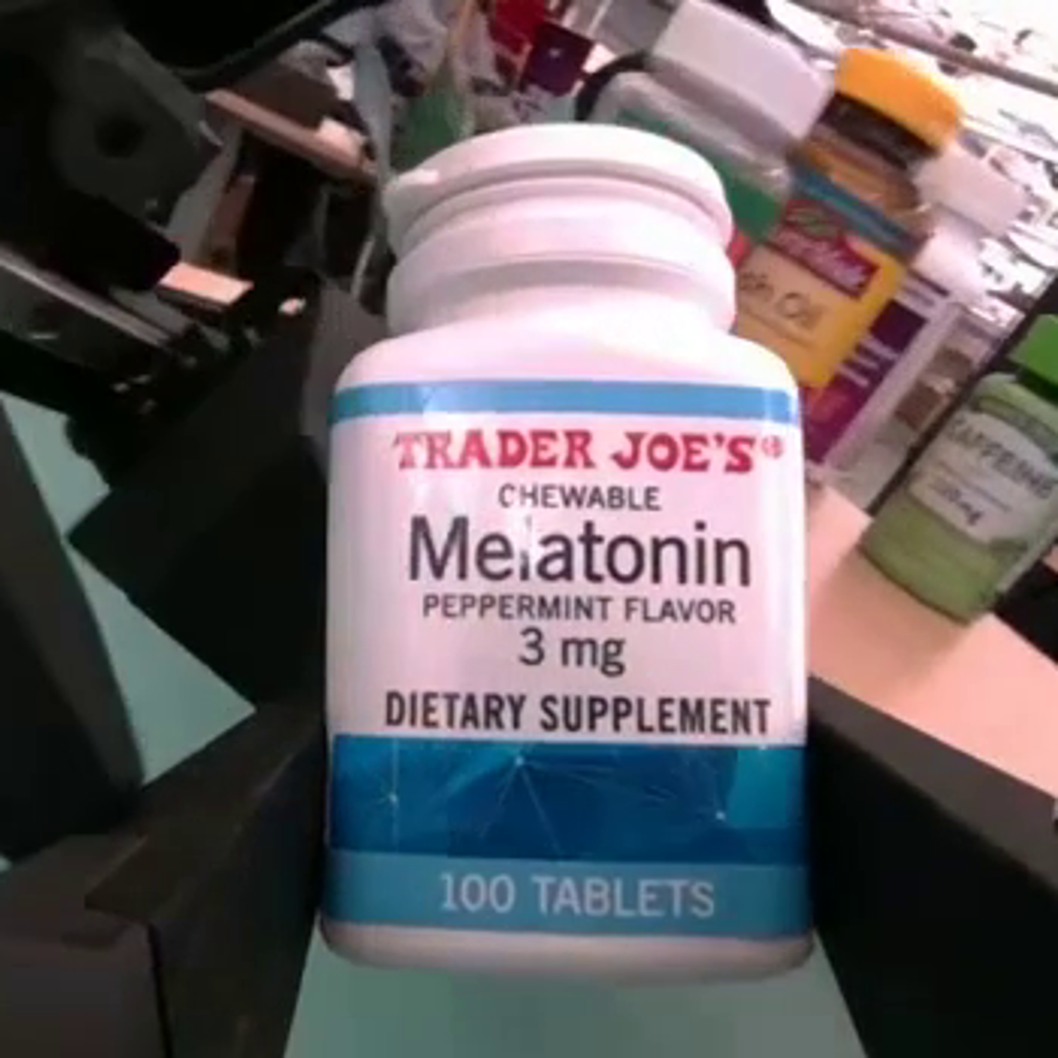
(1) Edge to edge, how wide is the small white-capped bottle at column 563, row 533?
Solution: Approx. 45 mm
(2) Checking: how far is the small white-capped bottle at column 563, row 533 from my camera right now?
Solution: Approx. 91 mm
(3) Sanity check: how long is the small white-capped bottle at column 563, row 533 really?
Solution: Approx. 82 mm
